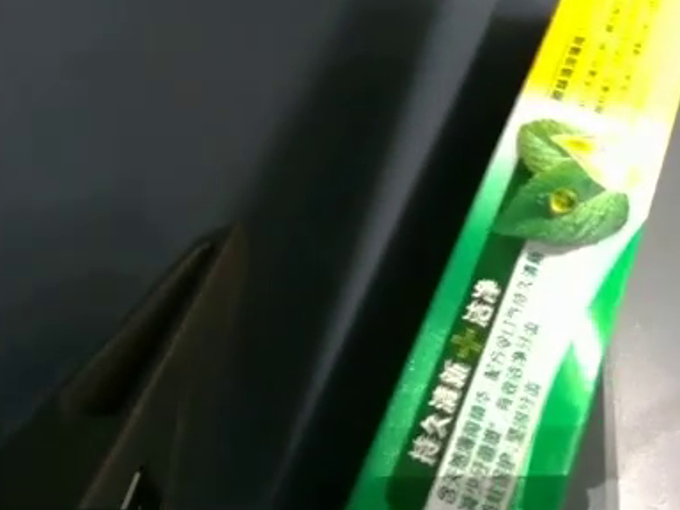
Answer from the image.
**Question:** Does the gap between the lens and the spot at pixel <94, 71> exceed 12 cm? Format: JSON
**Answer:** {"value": true}

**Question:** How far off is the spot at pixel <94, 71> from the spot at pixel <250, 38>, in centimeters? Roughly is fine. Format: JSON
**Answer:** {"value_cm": 5}

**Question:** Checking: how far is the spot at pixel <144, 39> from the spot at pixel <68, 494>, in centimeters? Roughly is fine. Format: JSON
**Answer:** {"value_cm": 15}

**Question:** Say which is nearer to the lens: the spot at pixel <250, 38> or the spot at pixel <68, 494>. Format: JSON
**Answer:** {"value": "spot at pixel <68, 494>"}

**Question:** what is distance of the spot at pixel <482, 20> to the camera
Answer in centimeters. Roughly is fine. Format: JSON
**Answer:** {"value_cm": 18}

